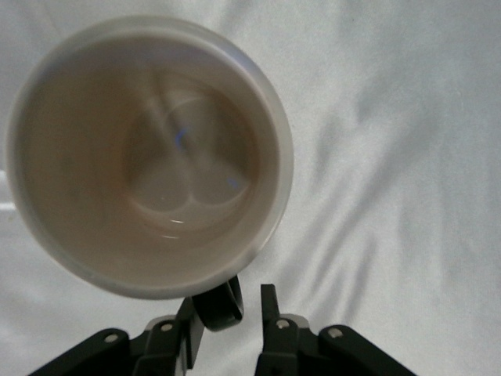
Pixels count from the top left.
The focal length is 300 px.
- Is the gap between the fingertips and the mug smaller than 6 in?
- yes
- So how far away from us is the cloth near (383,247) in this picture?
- 7.9 in
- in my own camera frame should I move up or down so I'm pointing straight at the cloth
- up
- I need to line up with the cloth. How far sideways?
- right 3.9 in
